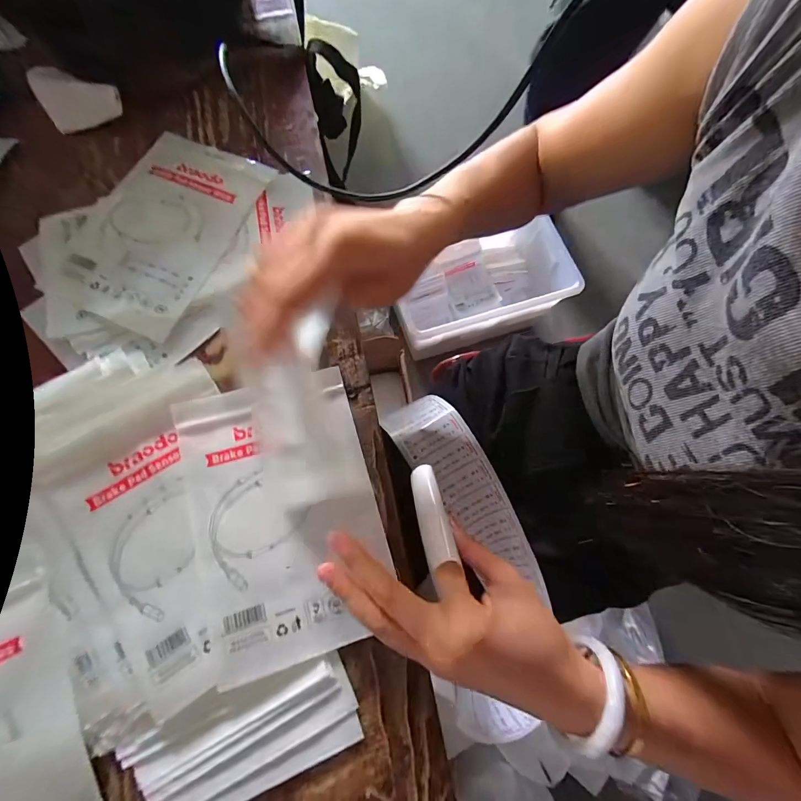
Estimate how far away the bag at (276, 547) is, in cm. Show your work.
Endpoints: (237, 389), (301, 663)
True span ≈ 20.6 cm
Span in the image = √((301 - 237)² + (663 - 389)²) = 281 px
Focal length ≈ 360 px
Depth = focal length × true span / span in the image = 360 × 20.6 / 281 = 26.4 cm
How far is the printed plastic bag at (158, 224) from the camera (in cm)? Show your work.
Endpoints: (194, 142), (86, 311)
True span ≈ 18.5 cm
Span in the image = √((194 - 86)² + (311 - 142)²) = 201 px
Depth = focal length × true span / span in the image = 360 × 18.5 / 201 = 33.1 cm
